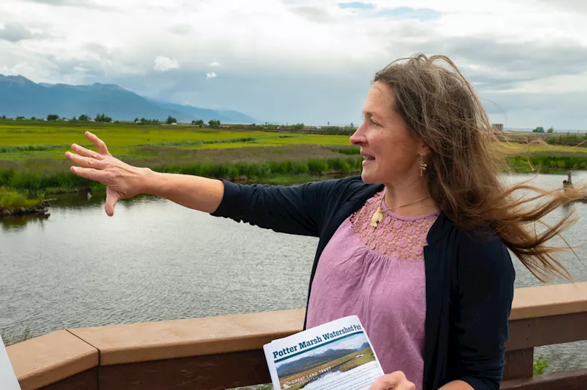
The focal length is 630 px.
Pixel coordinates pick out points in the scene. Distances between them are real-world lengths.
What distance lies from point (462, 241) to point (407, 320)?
0.22 metres

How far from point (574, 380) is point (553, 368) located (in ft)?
29.5

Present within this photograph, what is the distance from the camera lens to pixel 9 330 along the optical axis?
50.4 ft

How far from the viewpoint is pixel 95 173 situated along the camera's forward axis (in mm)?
1564

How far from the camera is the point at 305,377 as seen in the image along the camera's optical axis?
119 centimetres

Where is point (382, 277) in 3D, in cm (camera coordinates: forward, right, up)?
(145, 21, -19)

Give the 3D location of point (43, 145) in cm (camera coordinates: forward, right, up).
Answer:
(4717, -1812, 363)

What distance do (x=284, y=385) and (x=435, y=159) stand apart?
25.5 inches

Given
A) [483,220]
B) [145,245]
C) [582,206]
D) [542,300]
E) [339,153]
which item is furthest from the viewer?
[339,153]

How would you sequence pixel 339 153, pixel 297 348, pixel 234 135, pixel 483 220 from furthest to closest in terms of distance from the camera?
pixel 234 135, pixel 339 153, pixel 483 220, pixel 297 348

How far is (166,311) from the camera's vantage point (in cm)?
1677

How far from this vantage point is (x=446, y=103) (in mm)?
1460

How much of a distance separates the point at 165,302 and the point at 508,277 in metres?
16.8

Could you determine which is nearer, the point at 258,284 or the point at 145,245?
the point at 258,284

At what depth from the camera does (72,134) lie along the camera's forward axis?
53.7m

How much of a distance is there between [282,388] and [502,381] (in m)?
1.08

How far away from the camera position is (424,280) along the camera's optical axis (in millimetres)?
1407

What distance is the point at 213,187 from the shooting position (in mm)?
1739

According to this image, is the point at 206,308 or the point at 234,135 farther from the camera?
the point at 234,135

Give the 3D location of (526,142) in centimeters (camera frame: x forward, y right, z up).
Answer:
(163, 62, 14)

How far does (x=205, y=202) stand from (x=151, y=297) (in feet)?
55.8

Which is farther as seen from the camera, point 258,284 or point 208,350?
point 258,284

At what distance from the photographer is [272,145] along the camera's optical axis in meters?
49.1
